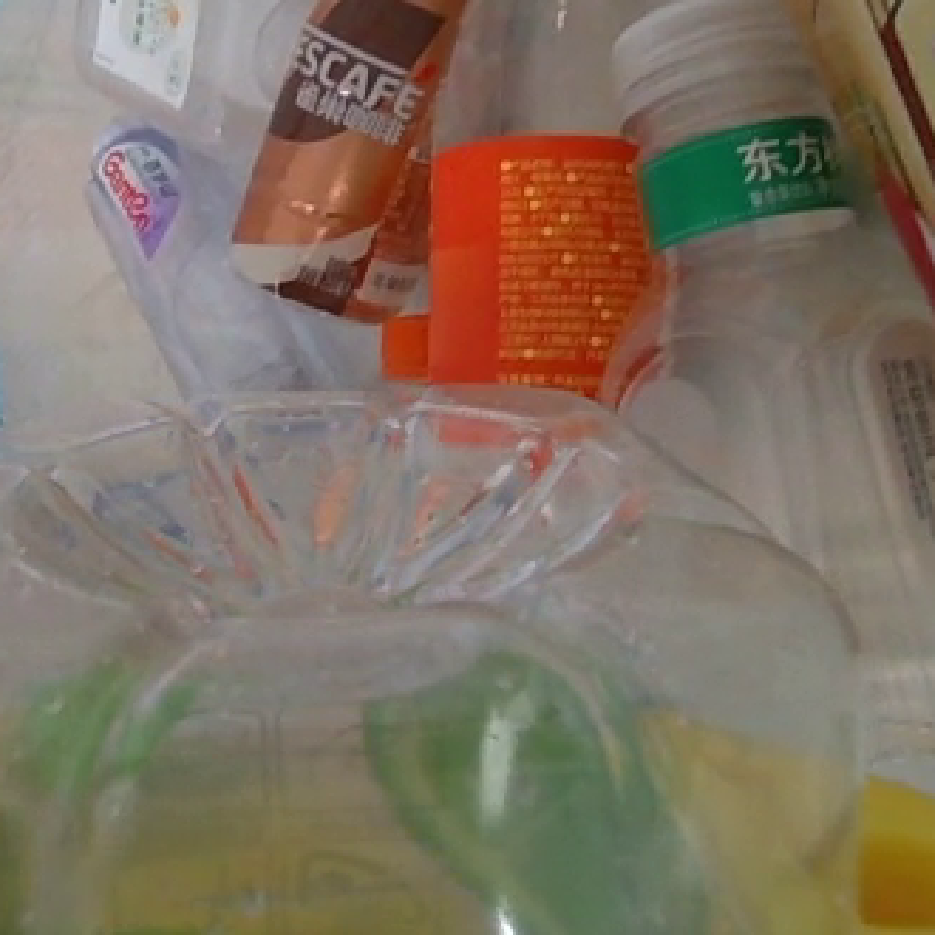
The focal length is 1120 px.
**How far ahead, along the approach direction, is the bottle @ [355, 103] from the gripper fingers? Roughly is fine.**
The forward offset of the bottle @ [355, 103] from the gripper's fingertips along the gripper's pointing direction is 24cm.

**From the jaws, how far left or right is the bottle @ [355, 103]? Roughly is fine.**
I need to move sideways to line up with the bottle @ [355, 103], and the move is 1cm to the right.

